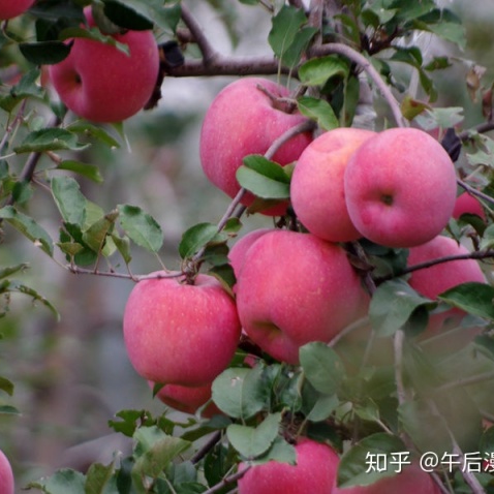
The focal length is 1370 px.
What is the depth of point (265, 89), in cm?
95.7
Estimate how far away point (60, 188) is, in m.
0.923
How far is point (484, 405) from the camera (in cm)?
88.2
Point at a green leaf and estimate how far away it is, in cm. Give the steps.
Location: (50, 141)
Edge pixels: (14, 148), (87, 145)
Size in the image = sqrt((87 - 14)**2 + (148 - 145)**2) = 73 px
Actual size ~ 5.0 cm
Depth = focal length * actual size / size in the image = 1370 * 5.0 / 73 = 93.8 cm
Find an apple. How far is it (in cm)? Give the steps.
Location: (247, 132)
Edge pixels: (221, 189), (271, 81)
Size in the image = sqrt((271 - 221)**2 + (189 - 81)**2) = 119 px
Actual size ~ 8.2 cm
Depth = focal length * actual size / size in the image = 1370 * 8.2 / 119 = 94.4 cm
